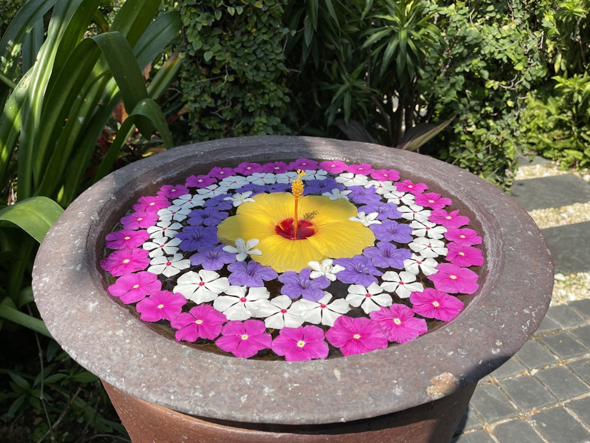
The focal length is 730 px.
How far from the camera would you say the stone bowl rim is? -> 48.1 centimetres
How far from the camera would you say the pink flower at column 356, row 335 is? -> 53.5 centimetres
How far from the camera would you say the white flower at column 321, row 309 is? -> 56.3 centimetres
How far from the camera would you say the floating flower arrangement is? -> 62.3 centimetres
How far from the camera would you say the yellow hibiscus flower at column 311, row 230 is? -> 67.1 centimetres
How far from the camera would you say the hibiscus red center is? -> 67.0 centimetres
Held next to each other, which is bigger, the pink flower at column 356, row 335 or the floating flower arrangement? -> the floating flower arrangement
